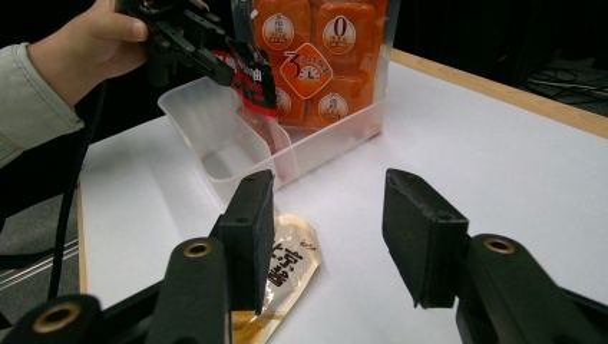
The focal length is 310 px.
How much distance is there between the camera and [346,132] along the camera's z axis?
34.2 centimetres

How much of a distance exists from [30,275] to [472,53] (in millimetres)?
2075

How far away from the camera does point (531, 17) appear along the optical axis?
49.89 inches

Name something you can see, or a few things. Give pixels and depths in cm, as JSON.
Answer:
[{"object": "small red-and-black sachet", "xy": [250, 79], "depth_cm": 28.7}, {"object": "big orange bag", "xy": [316, 65], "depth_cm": 34.9}]

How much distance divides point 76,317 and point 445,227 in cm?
7.4

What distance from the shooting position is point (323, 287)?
0.811ft

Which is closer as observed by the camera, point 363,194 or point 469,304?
point 469,304

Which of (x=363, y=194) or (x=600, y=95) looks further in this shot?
(x=600, y=95)

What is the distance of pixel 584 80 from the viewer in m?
1.57

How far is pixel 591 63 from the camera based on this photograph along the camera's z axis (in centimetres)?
167.8

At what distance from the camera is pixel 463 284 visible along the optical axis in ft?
0.23

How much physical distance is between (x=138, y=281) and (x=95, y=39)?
24.4cm

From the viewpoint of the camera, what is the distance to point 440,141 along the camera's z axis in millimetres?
359

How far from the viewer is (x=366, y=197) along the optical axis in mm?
311

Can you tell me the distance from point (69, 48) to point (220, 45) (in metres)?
0.15

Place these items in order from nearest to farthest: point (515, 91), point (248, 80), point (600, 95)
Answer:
1. point (248, 80)
2. point (515, 91)
3. point (600, 95)

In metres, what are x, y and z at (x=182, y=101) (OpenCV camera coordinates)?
(-0.139, -0.081, 0.358)

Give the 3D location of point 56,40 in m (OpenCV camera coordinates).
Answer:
(-0.257, -0.136, 0.322)
